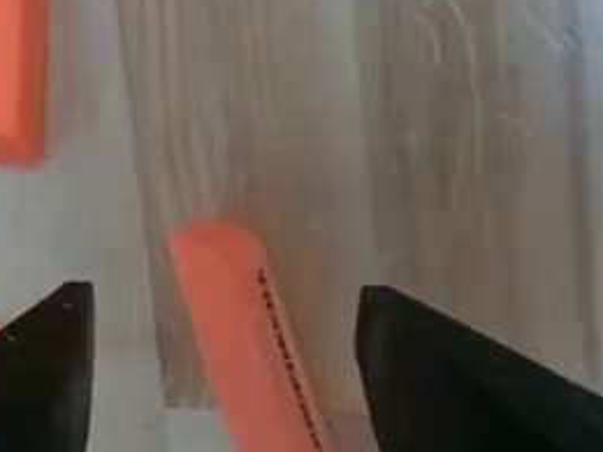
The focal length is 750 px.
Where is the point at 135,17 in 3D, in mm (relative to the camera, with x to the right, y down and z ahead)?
(-32, -40, 139)

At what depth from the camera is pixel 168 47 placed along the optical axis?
13.9 centimetres

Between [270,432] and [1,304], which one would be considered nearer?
[270,432]

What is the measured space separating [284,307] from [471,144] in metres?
0.044

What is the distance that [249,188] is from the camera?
0.142 m

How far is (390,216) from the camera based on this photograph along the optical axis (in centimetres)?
13.9

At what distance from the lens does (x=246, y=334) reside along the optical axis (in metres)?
0.125

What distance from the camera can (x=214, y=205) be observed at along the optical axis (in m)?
0.143

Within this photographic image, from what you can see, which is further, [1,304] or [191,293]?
[1,304]

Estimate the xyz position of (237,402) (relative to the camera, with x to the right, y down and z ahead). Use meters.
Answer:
(-0.011, 0.030, 0.128)

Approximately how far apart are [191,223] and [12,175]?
0.132ft

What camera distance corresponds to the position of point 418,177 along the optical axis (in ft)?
0.449

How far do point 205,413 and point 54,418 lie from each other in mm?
75

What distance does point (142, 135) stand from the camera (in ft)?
0.468

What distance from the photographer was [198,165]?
14.2 cm

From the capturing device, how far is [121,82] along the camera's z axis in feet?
0.464

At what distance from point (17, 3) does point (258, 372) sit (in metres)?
0.080

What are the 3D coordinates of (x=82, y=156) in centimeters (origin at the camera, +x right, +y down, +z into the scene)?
(-4.4, -1.4, 14.5)

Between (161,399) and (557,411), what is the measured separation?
0.096 meters

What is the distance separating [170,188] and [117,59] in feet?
0.090
